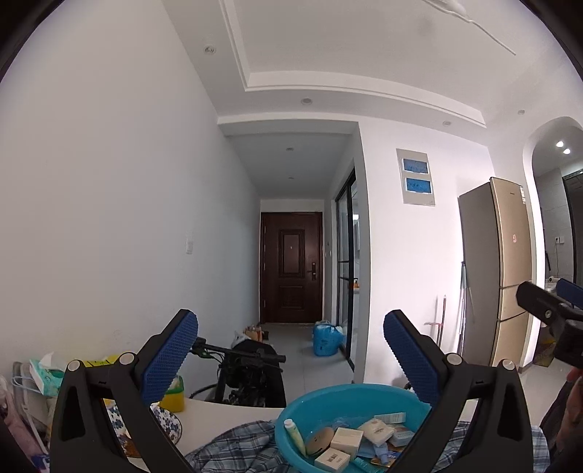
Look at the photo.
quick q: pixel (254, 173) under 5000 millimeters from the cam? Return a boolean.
True
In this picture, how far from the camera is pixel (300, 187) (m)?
Roughly 3.729 meters.
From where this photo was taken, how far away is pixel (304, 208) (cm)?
Roughly 440.4 centimeters.
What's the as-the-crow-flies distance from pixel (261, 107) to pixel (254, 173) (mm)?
Roughly 1497 millimeters.
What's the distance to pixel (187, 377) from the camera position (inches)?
Roughly 46.5 inches.
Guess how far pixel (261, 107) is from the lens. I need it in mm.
Roughly 1641 millimeters.
